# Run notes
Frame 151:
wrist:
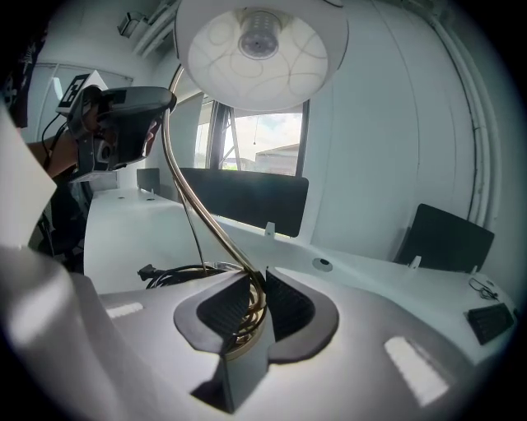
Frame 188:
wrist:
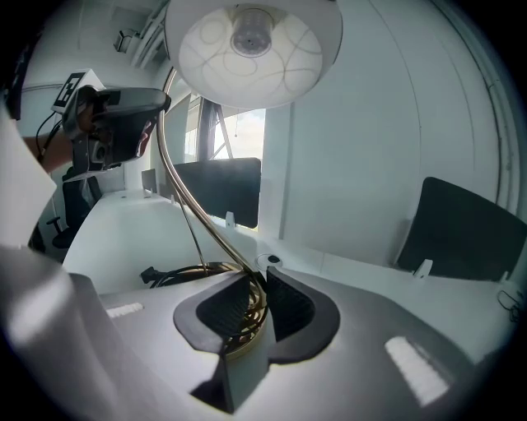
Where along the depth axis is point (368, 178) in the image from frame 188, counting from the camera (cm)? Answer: 28.2
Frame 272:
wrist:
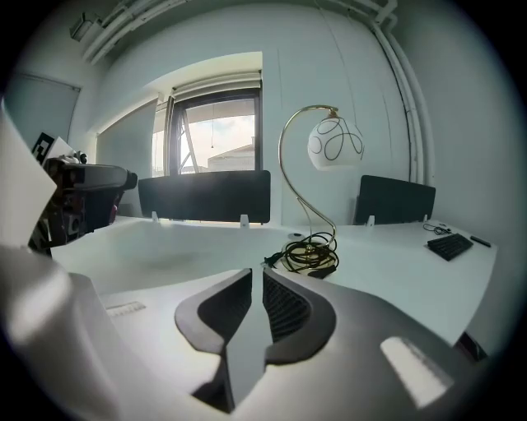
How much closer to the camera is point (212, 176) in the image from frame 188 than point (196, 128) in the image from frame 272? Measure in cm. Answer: 33.7
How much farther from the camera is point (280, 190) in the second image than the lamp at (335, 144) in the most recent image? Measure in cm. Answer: 20.8
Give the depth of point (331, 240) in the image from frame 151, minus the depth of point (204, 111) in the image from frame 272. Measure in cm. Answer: -27.1
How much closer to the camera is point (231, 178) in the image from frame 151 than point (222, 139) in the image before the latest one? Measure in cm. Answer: 31.1
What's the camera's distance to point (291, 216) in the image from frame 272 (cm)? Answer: 61.8
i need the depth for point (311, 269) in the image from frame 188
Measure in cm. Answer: 26.3
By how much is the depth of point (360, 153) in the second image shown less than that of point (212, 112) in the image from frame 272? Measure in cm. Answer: 48.9
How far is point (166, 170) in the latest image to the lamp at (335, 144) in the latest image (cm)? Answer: 107.6
